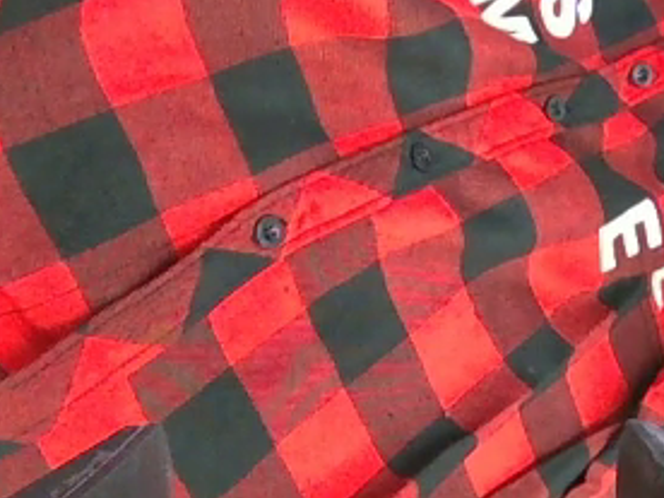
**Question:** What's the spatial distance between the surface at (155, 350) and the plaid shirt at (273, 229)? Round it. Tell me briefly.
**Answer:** Somewhere around 7 centimetres.

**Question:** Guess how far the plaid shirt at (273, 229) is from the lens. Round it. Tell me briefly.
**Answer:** Approximately 36 centimetres.

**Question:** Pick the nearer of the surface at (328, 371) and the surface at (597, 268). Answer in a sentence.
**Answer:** The nearer one is the surface at (328, 371).

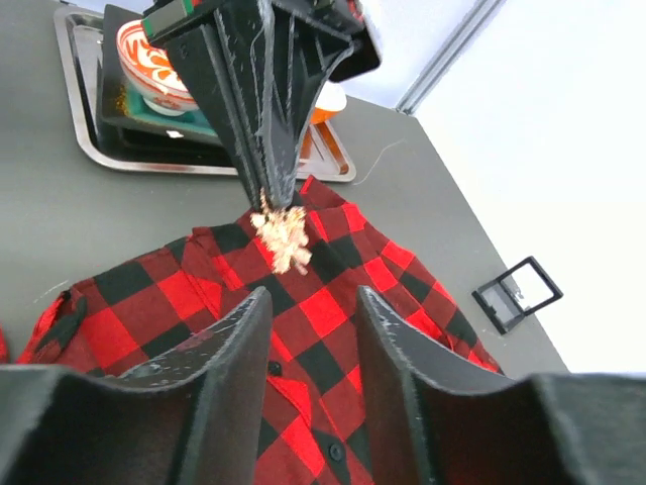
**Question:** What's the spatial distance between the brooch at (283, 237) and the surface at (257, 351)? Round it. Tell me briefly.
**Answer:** Somewhere around 6 centimetres.

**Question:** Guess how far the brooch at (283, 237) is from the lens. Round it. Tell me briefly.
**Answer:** Approximately 16 centimetres.

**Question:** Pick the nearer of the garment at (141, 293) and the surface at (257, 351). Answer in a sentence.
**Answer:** The nearer one is the surface at (257, 351).

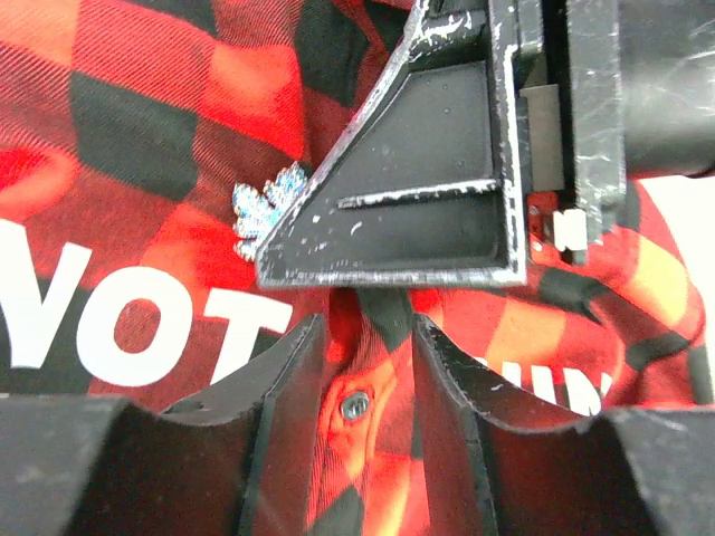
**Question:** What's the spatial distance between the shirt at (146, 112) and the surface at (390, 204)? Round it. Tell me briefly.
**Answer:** Somewhere around 9 centimetres.

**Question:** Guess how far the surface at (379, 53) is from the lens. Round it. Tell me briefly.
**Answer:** Approximately 20 centimetres.

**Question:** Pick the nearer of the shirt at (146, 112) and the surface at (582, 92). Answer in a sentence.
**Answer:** The nearer one is the surface at (582, 92).

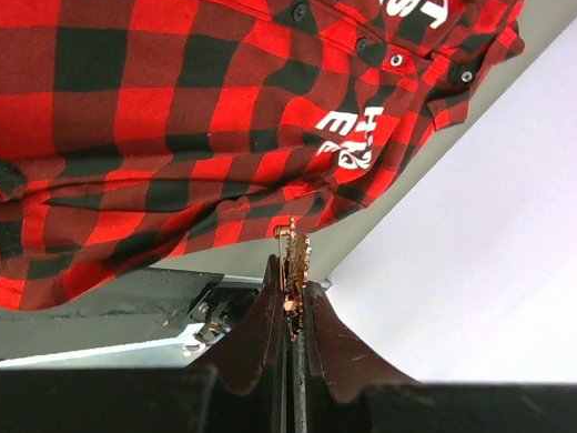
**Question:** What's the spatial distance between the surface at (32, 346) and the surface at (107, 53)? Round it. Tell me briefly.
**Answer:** Somewhere around 28 centimetres.

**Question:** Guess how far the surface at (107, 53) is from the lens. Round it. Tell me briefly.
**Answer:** Approximately 25 centimetres.

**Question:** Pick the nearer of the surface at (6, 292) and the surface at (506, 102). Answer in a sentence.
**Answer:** The nearer one is the surface at (6, 292).

